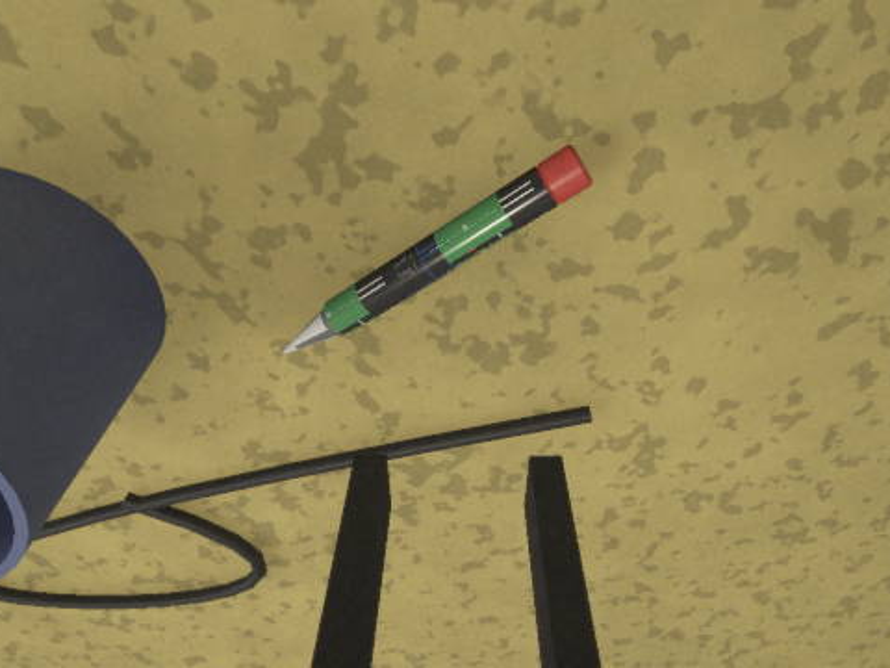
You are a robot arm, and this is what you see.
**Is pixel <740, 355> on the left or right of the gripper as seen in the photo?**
I'm going with right.

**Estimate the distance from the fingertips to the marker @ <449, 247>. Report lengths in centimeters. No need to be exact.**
My estimate: 8 centimeters.

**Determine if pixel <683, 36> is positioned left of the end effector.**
nope

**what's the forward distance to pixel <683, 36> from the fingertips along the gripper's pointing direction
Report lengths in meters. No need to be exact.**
Approximately 0.09 meters.

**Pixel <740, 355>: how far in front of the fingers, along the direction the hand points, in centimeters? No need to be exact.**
Estimated 9 centimeters.

